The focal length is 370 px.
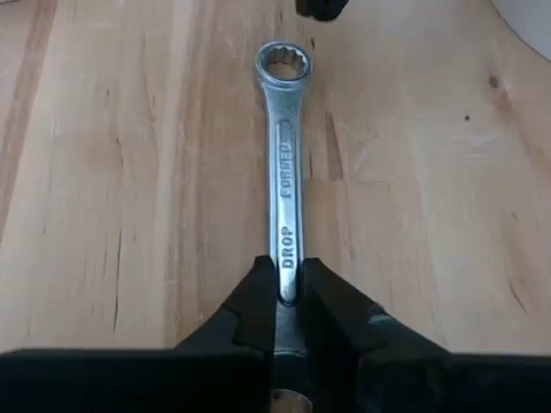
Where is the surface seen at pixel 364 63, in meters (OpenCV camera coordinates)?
(0.026, -0.042, 0.111)

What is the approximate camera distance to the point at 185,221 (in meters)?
0.089

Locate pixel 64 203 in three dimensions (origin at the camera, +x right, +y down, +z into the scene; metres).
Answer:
(-0.050, -0.001, 0.085)

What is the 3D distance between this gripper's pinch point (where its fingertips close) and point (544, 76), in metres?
0.102

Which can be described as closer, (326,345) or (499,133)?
(326,345)

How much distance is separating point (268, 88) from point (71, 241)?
0.063 m

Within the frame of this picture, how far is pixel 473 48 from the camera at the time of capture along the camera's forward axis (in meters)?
0.120

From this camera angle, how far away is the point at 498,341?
0.315 ft

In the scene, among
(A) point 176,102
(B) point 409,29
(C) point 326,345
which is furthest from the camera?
(B) point 409,29

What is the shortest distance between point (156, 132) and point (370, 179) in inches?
2.27

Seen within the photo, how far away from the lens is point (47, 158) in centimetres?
8.7

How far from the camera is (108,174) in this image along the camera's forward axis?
8.9 centimetres

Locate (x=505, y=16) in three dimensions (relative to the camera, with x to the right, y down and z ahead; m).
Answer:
(0.075, -0.062, 0.126)

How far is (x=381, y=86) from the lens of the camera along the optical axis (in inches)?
4.33

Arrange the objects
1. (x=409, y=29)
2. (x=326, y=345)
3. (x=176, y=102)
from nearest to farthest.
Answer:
1. (x=326, y=345)
2. (x=176, y=102)
3. (x=409, y=29)

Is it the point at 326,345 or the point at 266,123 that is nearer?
the point at 326,345

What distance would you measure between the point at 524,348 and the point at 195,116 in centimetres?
10.3

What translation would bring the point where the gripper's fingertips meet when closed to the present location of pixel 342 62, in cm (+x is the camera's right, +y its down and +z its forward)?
(1.6, -6.1, 0.0)

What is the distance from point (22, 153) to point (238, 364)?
0.084 m

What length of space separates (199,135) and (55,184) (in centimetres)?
3.7

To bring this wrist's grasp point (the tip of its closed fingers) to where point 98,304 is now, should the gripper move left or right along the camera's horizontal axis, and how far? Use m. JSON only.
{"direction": "left", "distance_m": 0.043}

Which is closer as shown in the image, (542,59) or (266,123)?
(266,123)

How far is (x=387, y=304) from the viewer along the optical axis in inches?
3.67

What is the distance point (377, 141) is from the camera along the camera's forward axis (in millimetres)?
105

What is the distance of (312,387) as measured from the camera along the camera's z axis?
8.3 centimetres

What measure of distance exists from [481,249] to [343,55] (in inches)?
2.61
